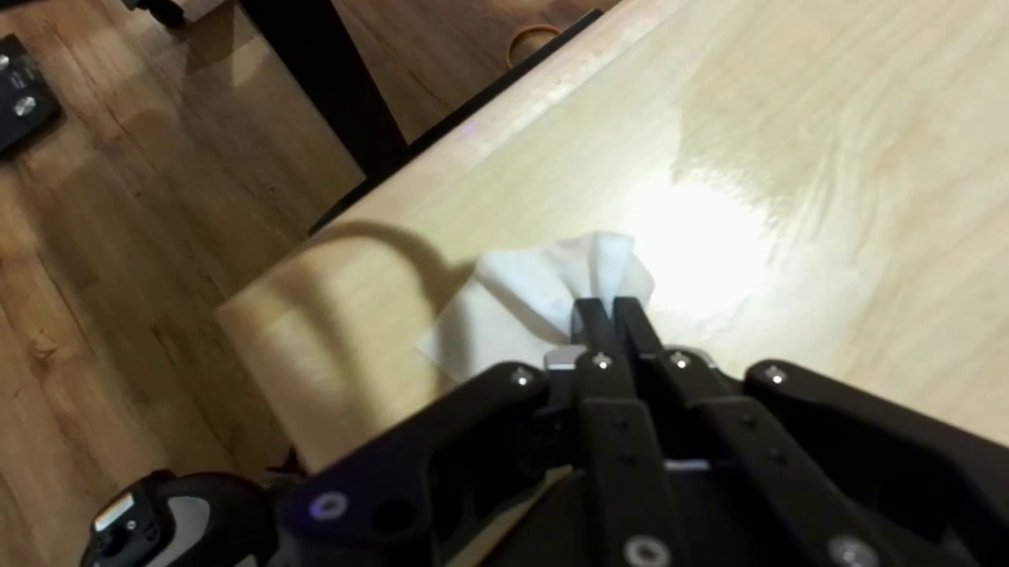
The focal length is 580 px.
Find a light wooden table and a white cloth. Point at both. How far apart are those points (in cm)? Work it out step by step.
Light wooden table: at (867, 157), depth ≈ 18.2 cm
White cloth: at (504, 315), depth ≈ 17.9 cm
Difference in the image plane ≈ 12.4 cm
Depth difference = 18.2 - 17.9 = 0.3 cm
Straight-line distance = √(difference in the image plane² + depth difference²) = √(12.4² + 0.3²) = 12.4 cm
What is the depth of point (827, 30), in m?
0.198
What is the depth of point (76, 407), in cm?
102.4
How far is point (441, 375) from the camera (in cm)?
17.8
